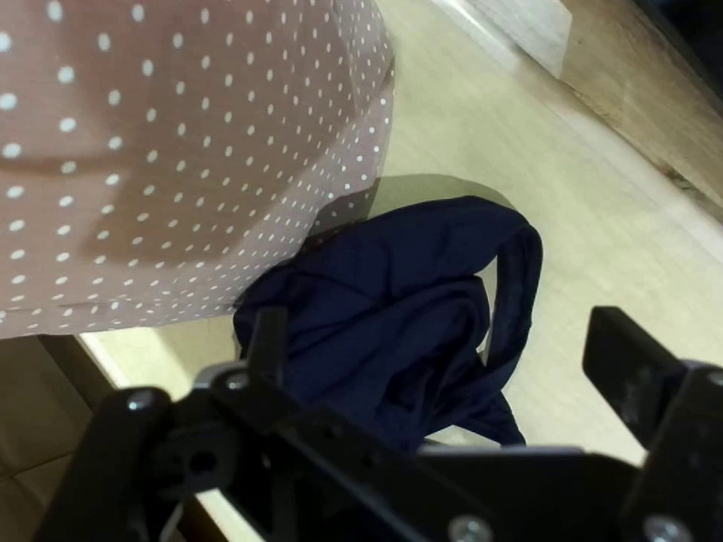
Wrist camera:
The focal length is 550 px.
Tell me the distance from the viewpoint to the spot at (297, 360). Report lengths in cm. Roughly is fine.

The spot at (297, 360) sits about 38 cm away.

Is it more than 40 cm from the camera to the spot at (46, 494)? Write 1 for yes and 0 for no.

1

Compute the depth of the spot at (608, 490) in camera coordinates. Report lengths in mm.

89 mm, roughly.

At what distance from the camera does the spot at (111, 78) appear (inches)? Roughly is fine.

I'd estimate 6 in.

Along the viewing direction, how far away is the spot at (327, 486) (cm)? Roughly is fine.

Roughly 8 cm from the viewpoint.

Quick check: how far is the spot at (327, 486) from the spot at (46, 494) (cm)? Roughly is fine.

84 cm or so.

